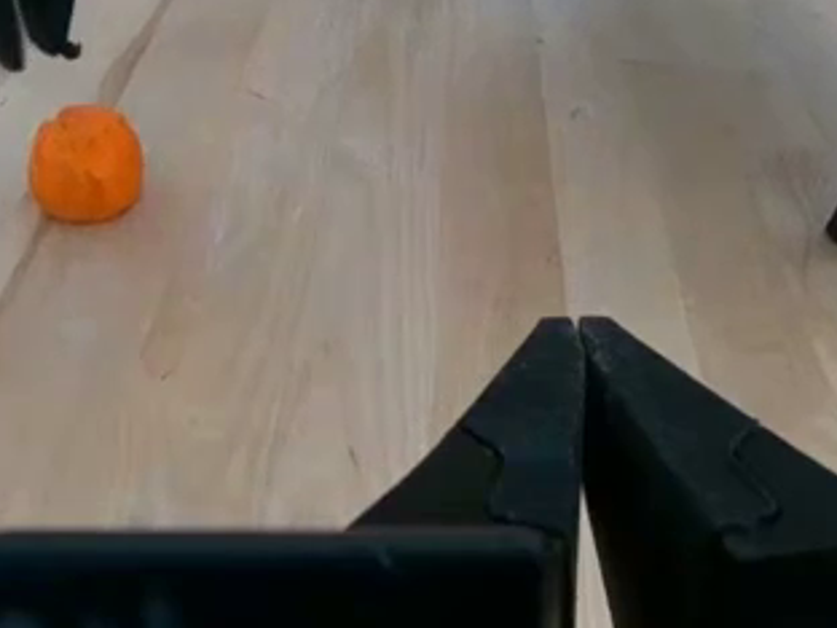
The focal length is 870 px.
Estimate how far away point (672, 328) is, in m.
0.317
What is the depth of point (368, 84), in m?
0.403
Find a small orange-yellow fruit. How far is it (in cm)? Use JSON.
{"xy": [87, 157], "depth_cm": 29.8}
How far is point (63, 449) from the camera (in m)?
0.245
